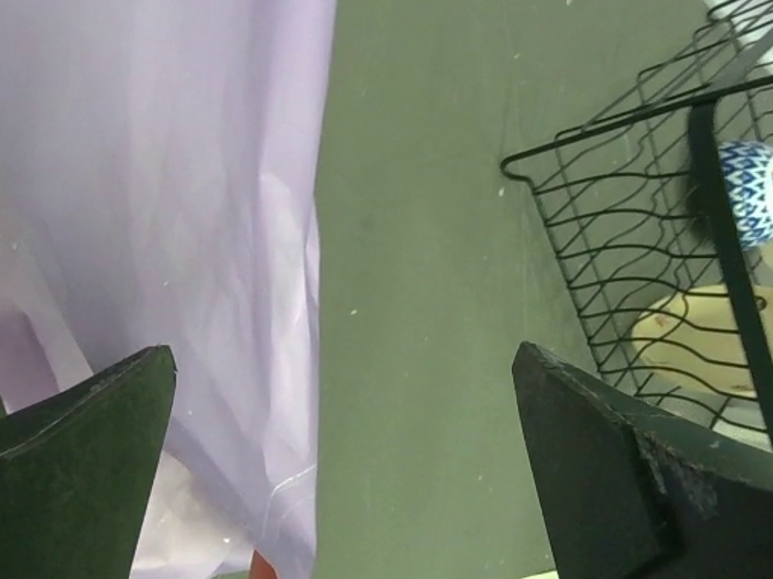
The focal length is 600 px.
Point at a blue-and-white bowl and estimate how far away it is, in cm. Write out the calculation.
Pixel: (749, 161)
Opposite edges: (751, 142), (751, 246)
Size in pixels = 246 - 142 = 104 px
True size ~ 10.2 cm
Depth = focal length * true size / size in pixels = 600 * 10.2 / 104 = 58.8 cm
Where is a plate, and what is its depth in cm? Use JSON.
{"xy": [685, 336], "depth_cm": 52.1}
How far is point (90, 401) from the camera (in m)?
0.10
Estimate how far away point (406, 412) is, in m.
0.39
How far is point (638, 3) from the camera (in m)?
0.55
